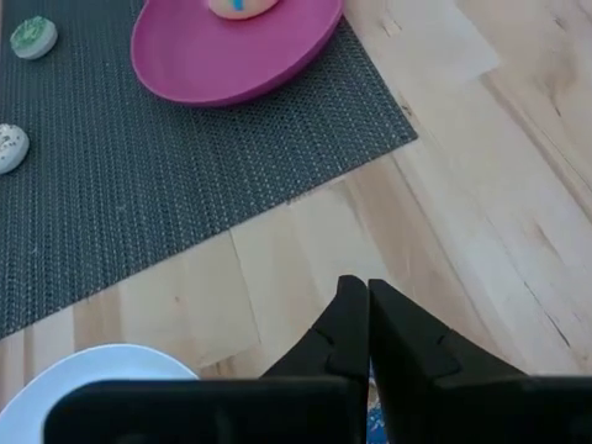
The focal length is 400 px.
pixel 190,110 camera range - 341 mm
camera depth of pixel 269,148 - 298 mm
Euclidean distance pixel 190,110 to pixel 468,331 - 270 mm
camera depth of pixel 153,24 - 372 mm
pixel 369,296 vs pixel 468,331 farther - pixel 468,331
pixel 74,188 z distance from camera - 350 mm
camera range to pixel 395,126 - 268 mm
